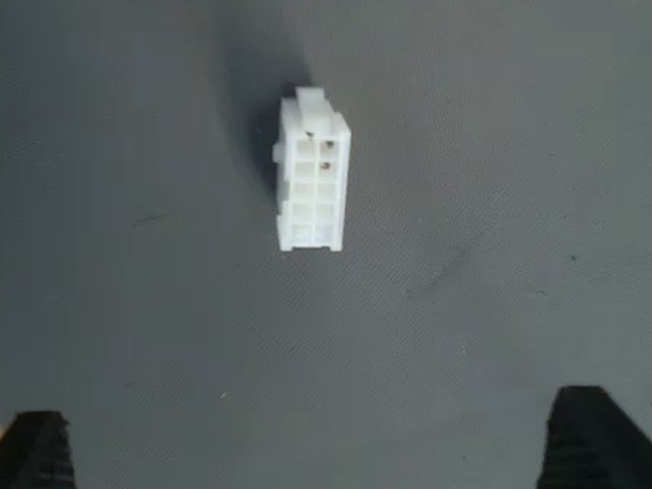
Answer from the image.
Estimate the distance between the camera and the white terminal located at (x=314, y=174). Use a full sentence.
From the lens, the white terminal located at (x=314, y=174) is about 179 mm away.
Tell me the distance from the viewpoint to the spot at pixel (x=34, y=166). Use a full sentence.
The distance between the lens and the spot at pixel (x=34, y=166) is 192 mm.
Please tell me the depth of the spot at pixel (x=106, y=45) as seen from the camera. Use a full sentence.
The z-distance from the camera to the spot at pixel (x=106, y=45) is 184 mm.
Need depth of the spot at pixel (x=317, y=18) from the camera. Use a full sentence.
Relative to the camera, the spot at pixel (x=317, y=18) sits at a depth of 187 mm.
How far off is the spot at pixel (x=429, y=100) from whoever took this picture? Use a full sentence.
The distance from the camera to the spot at pixel (x=429, y=100) is 197 mm.
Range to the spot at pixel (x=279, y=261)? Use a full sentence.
From the lens, the spot at pixel (x=279, y=261) is about 208 mm away.
